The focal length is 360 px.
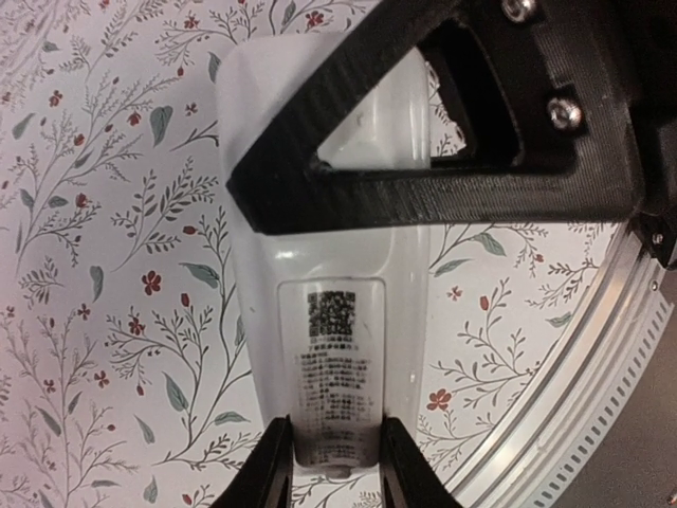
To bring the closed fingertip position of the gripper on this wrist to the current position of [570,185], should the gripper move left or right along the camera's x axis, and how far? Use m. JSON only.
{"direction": "right", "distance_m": 0.043}

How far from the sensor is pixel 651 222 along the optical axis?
25.7 cm

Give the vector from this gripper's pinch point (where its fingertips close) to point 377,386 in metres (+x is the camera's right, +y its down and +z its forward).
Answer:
(0.010, -0.019, -0.009)

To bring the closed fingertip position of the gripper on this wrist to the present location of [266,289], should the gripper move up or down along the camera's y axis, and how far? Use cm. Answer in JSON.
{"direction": "up", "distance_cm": 4.3}

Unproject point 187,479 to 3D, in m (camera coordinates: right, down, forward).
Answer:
(-0.118, 0.184, 0.230)

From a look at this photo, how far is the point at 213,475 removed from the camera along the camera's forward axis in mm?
232

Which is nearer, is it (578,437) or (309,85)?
(309,85)

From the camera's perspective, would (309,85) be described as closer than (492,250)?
Yes

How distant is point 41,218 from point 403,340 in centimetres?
30.7

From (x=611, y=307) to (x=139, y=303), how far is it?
395 mm

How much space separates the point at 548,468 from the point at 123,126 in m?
0.47

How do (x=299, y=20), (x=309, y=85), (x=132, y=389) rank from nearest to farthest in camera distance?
(x=309, y=85) < (x=132, y=389) < (x=299, y=20)

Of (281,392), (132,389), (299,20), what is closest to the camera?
(281,392)

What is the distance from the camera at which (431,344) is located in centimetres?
24.7

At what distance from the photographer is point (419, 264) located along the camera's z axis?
0.270 feet

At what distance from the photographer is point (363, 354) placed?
81 millimetres

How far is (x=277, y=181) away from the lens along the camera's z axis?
6.7 centimetres

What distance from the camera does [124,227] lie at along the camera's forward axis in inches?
9.39

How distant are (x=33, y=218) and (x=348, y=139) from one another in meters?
0.31

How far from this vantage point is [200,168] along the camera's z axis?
244 mm

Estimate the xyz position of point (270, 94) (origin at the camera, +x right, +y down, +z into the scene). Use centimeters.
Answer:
(-1.3, -3.1, 6.8)

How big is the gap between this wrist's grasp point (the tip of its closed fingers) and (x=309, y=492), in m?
0.20

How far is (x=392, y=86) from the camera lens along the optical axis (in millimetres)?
68

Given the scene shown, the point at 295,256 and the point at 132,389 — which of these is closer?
the point at 295,256

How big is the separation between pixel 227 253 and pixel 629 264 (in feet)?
1.15

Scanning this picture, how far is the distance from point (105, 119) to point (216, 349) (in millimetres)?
206

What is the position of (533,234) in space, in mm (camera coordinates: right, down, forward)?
(156, -11, 256)
